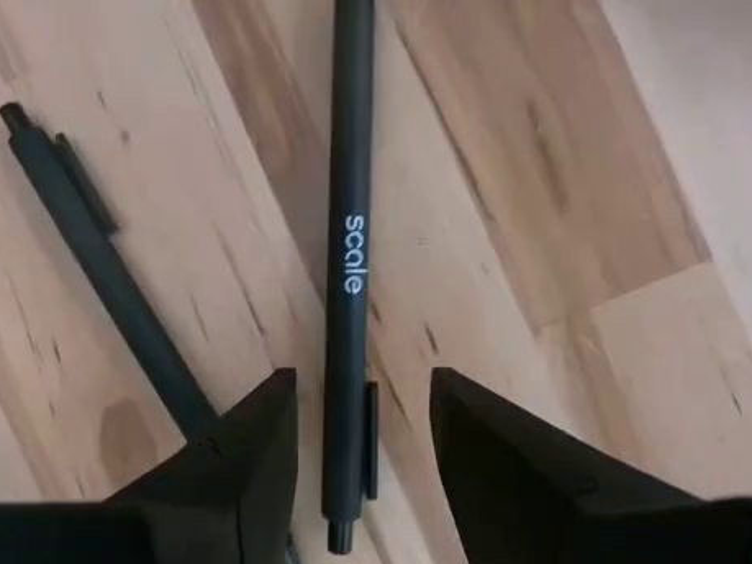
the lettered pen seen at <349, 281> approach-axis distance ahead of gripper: 0.9 inches
